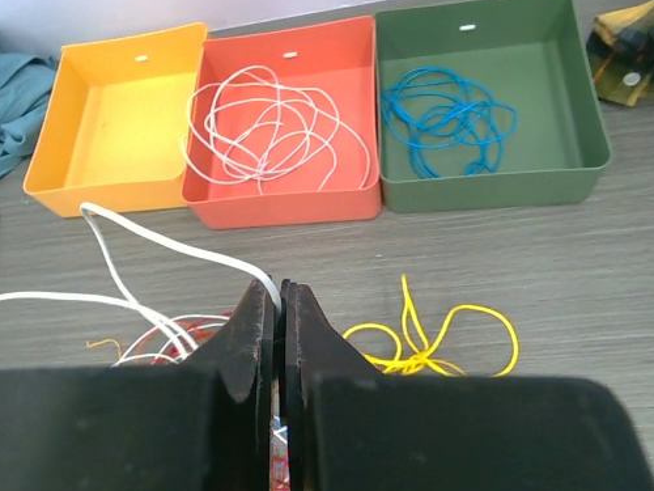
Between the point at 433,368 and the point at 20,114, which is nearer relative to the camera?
the point at 433,368

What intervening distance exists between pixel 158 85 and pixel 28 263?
258mm

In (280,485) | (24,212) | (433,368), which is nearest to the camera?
(280,485)

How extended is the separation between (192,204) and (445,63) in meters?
0.308

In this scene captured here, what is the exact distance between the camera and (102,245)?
526 mm

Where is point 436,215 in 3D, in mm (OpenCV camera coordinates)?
(100, -28, 480)

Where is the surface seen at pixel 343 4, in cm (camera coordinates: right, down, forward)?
(1.9, -29.0, 61.3)

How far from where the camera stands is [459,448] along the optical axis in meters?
0.032

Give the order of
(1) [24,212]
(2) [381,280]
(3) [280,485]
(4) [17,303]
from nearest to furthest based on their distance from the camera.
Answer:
(3) [280,485] → (2) [381,280] → (4) [17,303] → (1) [24,212]

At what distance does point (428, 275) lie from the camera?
457mm

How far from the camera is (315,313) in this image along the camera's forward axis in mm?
117

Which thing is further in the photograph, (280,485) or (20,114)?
(20,114)

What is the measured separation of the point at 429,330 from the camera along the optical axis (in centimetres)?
43.6

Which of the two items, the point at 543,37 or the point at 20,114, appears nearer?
the point at 543,37

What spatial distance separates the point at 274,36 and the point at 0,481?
0.548m

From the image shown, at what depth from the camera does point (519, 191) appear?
0.443 m

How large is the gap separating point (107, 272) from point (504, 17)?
0.474 metres

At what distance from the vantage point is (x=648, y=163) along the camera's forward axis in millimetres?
466

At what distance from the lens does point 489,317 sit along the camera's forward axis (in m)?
0.433

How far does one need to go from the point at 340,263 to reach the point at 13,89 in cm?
43.8

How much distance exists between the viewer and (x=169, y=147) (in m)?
0.567

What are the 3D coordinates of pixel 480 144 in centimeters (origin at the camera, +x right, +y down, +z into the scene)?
(14.6, -9.7, 49.8)
